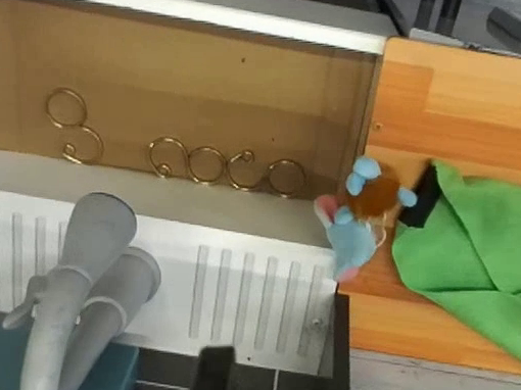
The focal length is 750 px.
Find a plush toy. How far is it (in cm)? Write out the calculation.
Pixel: (354, 221)
Edges: (330, 243), (393, 174)
Span in pixels = √((393 - 330)² + (243 - 174)²) = 93 px
Actual span ≈ 6.7 cm
Depth = focal length × actual span / span in pixels = 750 × 6.7 / 93 = 54.0 cm
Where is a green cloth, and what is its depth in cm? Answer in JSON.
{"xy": [509, 256], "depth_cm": 55.1}
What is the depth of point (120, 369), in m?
0.509
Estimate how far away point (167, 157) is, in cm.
63.0
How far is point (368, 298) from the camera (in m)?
0.573
